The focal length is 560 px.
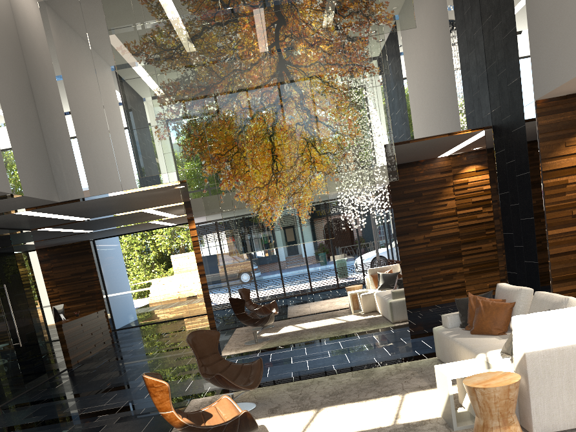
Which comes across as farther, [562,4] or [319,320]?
[319,320]

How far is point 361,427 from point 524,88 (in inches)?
183

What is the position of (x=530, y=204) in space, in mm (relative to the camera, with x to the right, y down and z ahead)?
(3044, -142, 7134)

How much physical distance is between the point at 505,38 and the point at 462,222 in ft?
14.0

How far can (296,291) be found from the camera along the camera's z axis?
318 inches

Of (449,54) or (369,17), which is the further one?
(449,54)

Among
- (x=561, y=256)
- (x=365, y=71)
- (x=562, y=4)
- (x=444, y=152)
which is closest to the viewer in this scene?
(x=562, y=4)

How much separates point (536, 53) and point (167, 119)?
14.1 ft

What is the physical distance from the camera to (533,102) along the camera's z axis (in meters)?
6.85

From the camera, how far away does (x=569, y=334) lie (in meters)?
3.99

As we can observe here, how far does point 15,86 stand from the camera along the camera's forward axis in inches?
304

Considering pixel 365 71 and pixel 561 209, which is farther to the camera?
pixel 365 71

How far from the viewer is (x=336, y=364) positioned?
726 cm

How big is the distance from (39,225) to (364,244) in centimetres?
618

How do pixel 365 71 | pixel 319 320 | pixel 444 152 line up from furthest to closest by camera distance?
pixel 444 152, pixel 319 320, pixel 365 71

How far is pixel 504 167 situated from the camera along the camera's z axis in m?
7.87

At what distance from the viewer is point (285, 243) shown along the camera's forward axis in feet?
23.6

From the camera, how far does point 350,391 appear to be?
5800mm

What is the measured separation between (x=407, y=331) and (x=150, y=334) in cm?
850

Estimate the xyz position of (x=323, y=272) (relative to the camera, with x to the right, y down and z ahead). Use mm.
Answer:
(509, 802, 8092)

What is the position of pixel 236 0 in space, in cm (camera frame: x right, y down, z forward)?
(-59, -245, 734)

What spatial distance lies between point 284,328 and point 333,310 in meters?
0.77

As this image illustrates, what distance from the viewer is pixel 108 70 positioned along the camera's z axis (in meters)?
8.24
